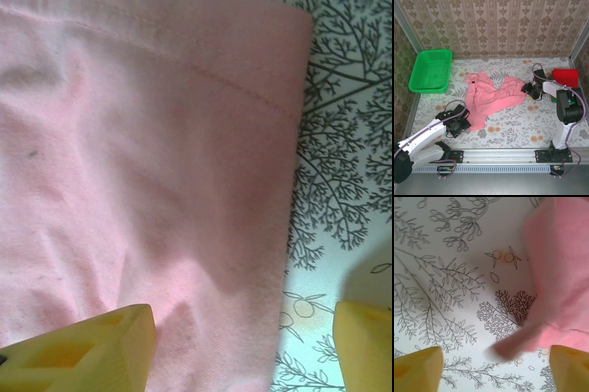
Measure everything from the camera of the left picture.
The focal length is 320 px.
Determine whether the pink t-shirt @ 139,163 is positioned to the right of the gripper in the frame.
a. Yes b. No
b. No
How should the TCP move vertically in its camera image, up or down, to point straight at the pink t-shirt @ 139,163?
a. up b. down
a. up
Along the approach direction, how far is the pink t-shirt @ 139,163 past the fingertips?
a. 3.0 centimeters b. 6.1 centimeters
a. 3.0 centimeters
